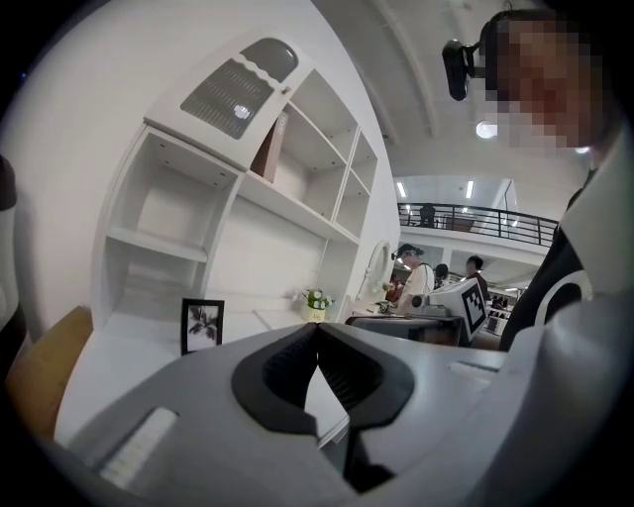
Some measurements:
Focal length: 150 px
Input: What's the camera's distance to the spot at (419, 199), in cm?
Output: Around 478.0 centimetres
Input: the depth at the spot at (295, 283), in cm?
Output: Around 90.9 centimetres
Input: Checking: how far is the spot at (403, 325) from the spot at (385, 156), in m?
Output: Around 2.300 metres
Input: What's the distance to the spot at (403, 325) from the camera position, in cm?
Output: Around 12.9 centimetres
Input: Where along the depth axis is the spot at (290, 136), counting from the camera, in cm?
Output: Around 58.0 centimetres
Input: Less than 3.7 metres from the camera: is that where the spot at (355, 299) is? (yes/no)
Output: Yes
